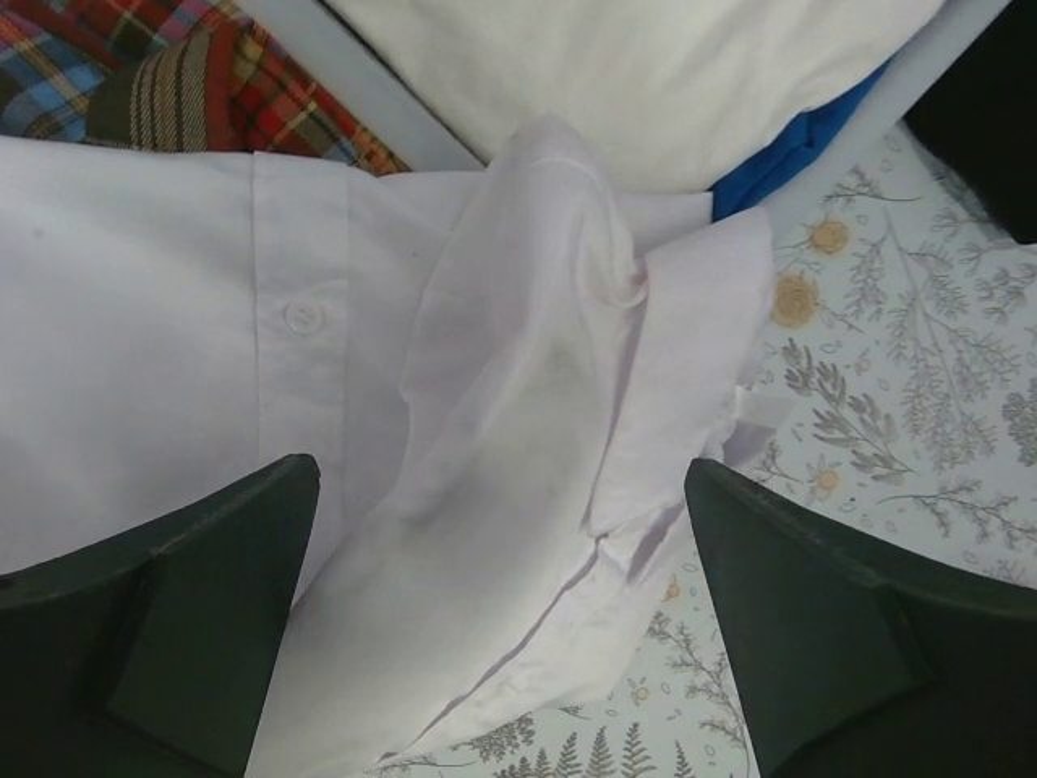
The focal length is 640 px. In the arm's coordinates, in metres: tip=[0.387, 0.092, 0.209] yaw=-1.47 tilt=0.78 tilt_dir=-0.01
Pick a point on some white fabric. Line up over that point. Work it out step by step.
White fabric: pixel (678, 88)
Going straight down, the gripper lands at: (465, 390)
Error right in the image ~ 0.066 m
Error up in the image ~ 0.114 m
Image right, in the arm's axes = (cos(yaw), sin(yaw)) = (cos(-1.47), sin(-1.47)) = (0.101, -0.995)
Image up, in the arm's axes = (-sin(yaw), cos(yaw)) = (0.995, 0.101)
Move = error right * image right + error up * image up = 0.066 * (0.101, -0.995) + 0.114 * (0.995, 0.101) = (0.120, -0.054) m
Target = tip + move = (0.387, 0.092) + (0.120, -0.054) = (0.507, 0.038) m
Distance to move = sqrt(0.120**2 + (-0.054)**2) = 0.132 m
Lined up before the move (within 0.02 m)? 0.132 >= 0.02, so no
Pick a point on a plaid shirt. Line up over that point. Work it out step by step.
Plaid shirt: pixel (127, 73)
Going straight down, the gripper lands at: (465, 390)
Error right in the image ~ -0.112 m
Error up in the image ~ 0.113 m
Image right, in the arm's axes = (cos(yaw), sin(yaw)) = (cos(-1.47), sin(-1.47)) = (0.101, -0.995)
Image up, in the arm's axes = (-sin(yaw), cos(yaw)) = (0.995, 0.101)
Move = error right * image right + error up * image up = -0.112 * (0.101, -0.995) + 0.113 * (0.995, 0.101) = (0.101, 0.123) m
Target = tip + move = (0.387, 0.092) + (0.101, 0.123) = (0.488, 0.215) m
Distance to move = sqrt(0.101**2 + 0.123**2) = 0.159 m
Lined up before the move (within 0.02 m)? 0.159 >= 0.02, so no
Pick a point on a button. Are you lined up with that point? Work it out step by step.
Button: pixel (303, 316)
Going straight down, the gripper lands at: (465, 390)
Error right in the image ~ -0.058 m
Error up in the image ~ 0.036 m
Image right, in the arm's axes = (cos(yaw), sin(yaw)) = (cos(-1.47), sin(-1.47)) = (0.101, -0.995)
Image up, in the arm's axes = (-sin(yaw), cos(yaw)) = (0.995, 0.101)
Move = error right * image right + error up * image up = -0.058 * (0.101, -0.995) + 0.036 * (0.995, 0.101) = (0.030, 0.061) m
Target = tip + move = (0.387, 0.092) + (0.030, 0.061) = (0.417, 0.153) m
Distance to move = sqrt(0.030**2 + 0.061**2) = 0.068 m
Lined up (within 0.02 m)? 0.068 >= 0.02, so no
